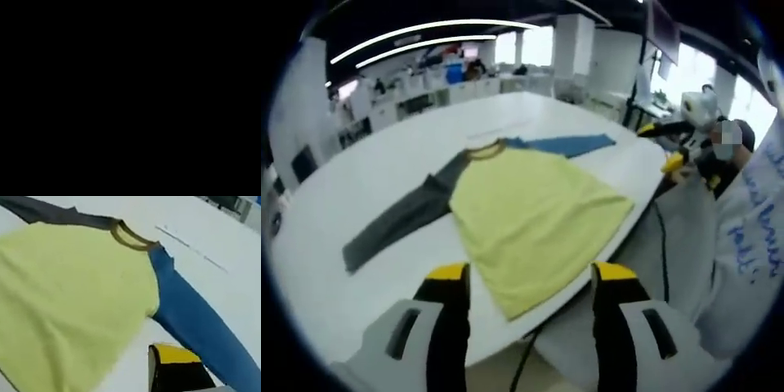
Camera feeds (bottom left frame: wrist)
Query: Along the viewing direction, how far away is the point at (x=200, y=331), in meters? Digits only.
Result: 0.366
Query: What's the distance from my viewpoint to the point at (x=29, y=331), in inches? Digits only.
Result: 10.4
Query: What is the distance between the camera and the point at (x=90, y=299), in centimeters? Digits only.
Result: 33.8
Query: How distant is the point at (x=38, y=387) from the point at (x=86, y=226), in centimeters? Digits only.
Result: 39.9
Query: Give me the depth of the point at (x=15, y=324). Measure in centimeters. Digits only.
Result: 26.2
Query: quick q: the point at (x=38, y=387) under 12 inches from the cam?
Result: yes
